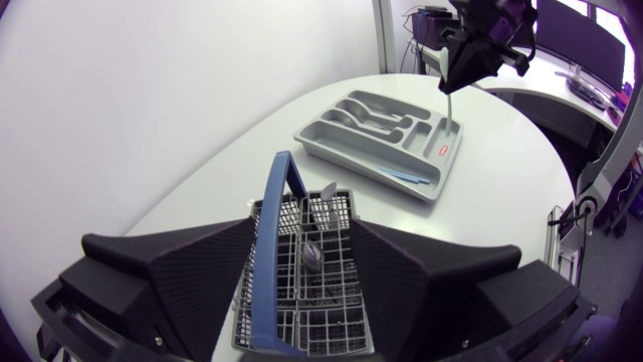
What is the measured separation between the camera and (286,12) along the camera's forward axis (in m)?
0.683

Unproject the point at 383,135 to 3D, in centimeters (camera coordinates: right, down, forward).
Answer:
(17.7, -7.2, 54.5)

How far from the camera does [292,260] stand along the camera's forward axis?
25.4 centimetres

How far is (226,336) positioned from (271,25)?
0.851 m

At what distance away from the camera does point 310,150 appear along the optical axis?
55.6 cm

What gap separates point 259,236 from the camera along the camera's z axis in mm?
171

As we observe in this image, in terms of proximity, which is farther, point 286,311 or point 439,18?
point 439,18

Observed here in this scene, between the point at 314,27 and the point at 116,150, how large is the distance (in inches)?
32.54

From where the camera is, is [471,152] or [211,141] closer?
[471,152]

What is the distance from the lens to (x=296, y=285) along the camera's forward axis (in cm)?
22.6

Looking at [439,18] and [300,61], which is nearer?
[300,61]

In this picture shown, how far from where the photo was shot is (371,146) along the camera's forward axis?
511 mm

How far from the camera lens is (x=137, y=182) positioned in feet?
1.669

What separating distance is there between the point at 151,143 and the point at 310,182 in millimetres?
454

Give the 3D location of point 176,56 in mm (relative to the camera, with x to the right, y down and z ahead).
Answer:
(-366, -289, 485)

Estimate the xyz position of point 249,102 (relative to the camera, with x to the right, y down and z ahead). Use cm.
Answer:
(-20.9, -20.8, 72.4)

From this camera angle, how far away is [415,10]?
1184mm

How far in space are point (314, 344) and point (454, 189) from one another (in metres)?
0.394

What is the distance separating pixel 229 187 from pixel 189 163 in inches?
7.71

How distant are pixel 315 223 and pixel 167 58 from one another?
22.01 inches

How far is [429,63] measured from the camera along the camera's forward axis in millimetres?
1131

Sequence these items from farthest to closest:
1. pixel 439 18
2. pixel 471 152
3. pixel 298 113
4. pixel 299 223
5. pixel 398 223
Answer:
pixel 439 18 > pixel 298 113 > pixel 471 152 > pixel 398 223 > pixel 299 223

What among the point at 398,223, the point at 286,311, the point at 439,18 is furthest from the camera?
the point at 439,18
